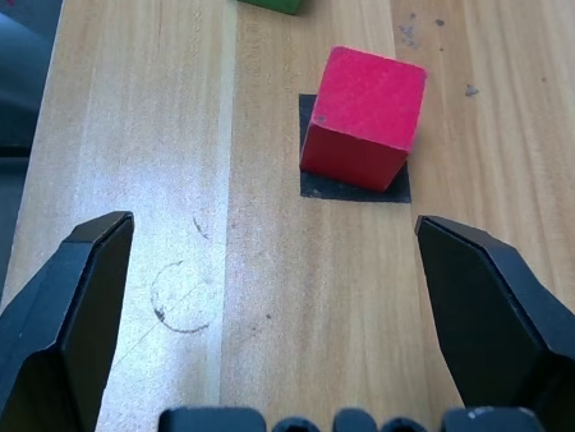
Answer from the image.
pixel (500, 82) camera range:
26.3 cm
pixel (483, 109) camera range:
25.6 cm
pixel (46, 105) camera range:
23.3 cm
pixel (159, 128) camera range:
23.5 cm
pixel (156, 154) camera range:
23.0 cm
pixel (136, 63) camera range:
24.7 cm
